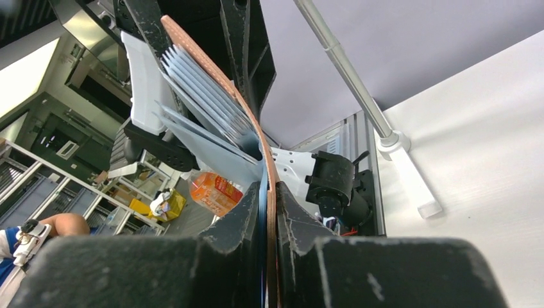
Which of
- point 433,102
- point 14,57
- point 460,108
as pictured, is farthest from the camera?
point 14,57

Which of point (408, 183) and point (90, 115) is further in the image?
point (90, 115)

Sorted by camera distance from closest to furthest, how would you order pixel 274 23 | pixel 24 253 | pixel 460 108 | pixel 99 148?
pixel 460 108 < pixel 274 23 < pixel 24 253 < pixel 99 148

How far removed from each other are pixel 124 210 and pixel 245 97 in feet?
12.736

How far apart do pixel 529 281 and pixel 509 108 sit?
0.889ft

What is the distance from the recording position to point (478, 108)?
1.571 feet

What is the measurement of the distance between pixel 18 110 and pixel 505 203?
5.579 meters

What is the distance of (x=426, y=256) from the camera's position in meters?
0.033

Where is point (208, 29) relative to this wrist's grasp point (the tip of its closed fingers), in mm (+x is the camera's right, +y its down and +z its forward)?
(-43, -106, 46)

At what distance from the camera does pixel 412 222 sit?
1.439ft

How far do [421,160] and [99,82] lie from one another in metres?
5.402

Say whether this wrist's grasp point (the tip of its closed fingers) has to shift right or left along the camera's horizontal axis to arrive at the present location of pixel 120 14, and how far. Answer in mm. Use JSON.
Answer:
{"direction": "left", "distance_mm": 154}

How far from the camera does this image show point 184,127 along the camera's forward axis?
162 millimetres

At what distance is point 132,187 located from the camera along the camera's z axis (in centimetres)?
410.0

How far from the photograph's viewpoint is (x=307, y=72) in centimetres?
68.5

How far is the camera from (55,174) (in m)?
3.089

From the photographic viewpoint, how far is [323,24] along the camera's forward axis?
1.346 feet

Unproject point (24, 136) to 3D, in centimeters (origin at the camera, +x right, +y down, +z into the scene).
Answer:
(-367.9, -26.9, 410.0)

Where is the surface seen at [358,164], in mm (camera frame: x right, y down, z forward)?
(191, 21, 602)

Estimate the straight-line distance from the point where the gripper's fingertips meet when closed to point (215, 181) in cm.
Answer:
66.3

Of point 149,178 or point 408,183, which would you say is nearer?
point 408,183

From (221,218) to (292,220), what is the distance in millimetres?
24

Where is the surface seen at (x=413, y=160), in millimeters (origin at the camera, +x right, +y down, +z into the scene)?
(264, 11, 510)

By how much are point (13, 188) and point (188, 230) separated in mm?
1791

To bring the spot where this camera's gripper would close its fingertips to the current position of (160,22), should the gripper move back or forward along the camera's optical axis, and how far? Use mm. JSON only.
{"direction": "forward", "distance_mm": 19}

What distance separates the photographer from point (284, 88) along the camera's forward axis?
73.1 cm
